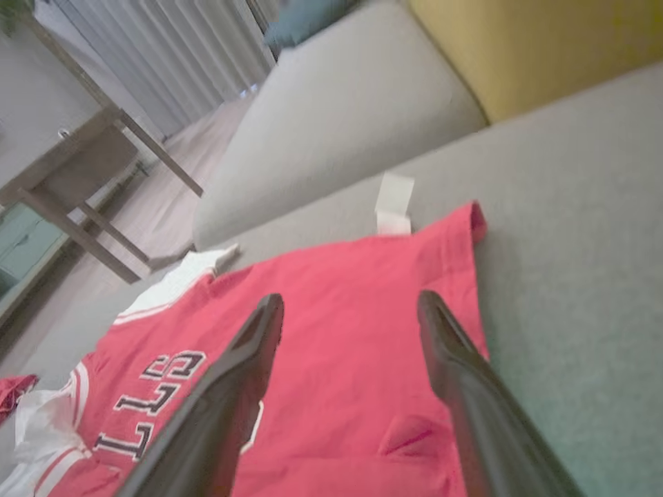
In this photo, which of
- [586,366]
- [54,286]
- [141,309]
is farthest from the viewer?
[54,286]

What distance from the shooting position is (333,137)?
57.2 centimetres

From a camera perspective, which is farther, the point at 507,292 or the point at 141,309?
the point at 141,309

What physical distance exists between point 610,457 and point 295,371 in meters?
0.163

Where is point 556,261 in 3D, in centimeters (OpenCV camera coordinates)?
(12.8, 0.7, 18.6)

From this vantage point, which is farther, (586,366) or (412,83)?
(412,83)

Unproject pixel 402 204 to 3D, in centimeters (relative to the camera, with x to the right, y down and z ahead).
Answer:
(5.9, -3.6, 28.2)

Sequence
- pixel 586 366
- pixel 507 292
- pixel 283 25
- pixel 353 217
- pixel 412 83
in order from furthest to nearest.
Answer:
pixel 283 25
pixel 412 83
pixel 353 217
pixel 507 292
pixel 586 366

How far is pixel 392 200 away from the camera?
0.281 meters

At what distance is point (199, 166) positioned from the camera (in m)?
2.487

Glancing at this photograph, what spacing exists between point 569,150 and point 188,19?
13.222 ft

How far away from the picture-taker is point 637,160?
21.2 centimetres

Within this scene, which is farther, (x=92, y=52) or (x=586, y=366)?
(x=92, y=52)

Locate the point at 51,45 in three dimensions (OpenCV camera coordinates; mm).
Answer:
(-2292, -1660, 2885)

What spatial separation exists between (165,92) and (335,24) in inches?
123.58

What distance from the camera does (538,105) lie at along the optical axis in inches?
16.65

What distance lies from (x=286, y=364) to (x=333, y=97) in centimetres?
57.8

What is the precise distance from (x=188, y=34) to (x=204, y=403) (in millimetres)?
4194

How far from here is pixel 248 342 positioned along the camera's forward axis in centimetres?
8.9

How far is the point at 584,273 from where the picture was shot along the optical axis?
174 millimetres

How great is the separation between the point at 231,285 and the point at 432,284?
0.209m

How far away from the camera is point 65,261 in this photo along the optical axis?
98.57 inches

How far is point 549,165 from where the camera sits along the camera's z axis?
248 mm
